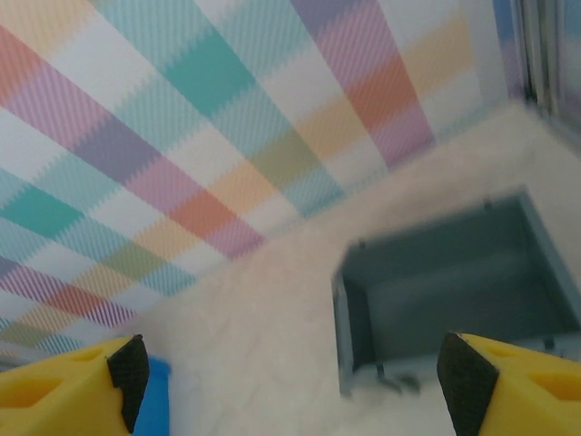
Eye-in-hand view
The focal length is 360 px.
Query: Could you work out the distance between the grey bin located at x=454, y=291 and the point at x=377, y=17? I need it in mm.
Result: 355 millimetres
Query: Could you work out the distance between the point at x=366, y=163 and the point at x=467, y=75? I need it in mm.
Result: 196 millimetres
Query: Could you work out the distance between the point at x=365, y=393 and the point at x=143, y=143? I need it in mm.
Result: 446 millimetres
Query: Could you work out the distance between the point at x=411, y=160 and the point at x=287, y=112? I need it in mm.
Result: 227 millimetres
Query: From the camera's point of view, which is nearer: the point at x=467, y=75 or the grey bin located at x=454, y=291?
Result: the grey bin located at x=454, y=291
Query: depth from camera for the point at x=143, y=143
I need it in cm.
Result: 50.4 centimetres
